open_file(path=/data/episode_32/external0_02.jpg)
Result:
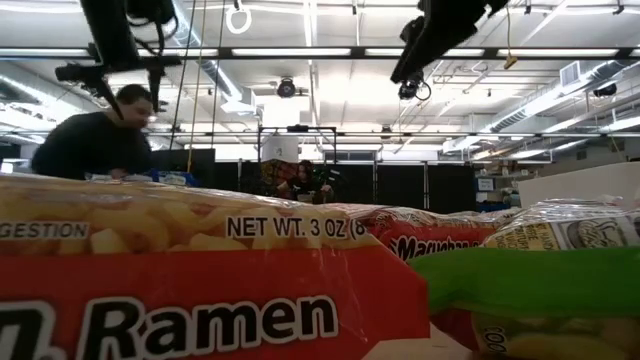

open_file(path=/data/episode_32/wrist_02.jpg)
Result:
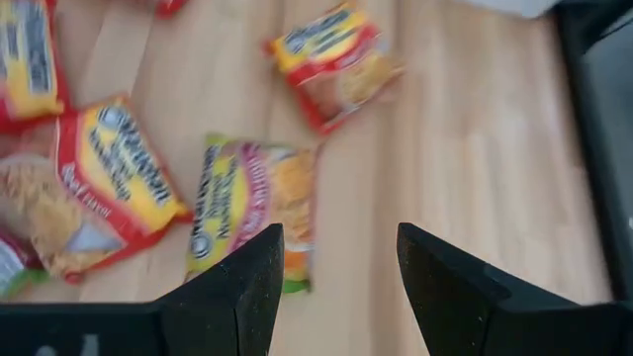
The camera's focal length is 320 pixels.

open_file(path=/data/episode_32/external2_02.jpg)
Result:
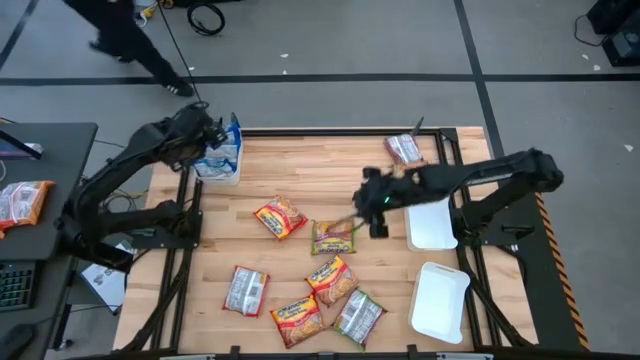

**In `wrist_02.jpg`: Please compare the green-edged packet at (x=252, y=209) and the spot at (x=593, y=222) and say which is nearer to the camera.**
The green-edged packet at (x=252, y=209) is nearer.

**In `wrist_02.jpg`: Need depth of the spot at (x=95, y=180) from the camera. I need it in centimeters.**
24.3 centimeters from the camera.

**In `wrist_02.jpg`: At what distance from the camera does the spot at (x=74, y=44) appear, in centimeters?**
It's roughly 31.4 centimeters from the lens.

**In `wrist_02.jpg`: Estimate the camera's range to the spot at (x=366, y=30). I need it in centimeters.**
Approximately 34.6 centimeters.

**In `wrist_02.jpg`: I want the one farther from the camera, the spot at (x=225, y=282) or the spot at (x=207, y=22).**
My answer is the spot at (x=207, y=22).

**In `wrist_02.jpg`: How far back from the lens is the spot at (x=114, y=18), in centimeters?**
Looks like 33.2 centimeters.

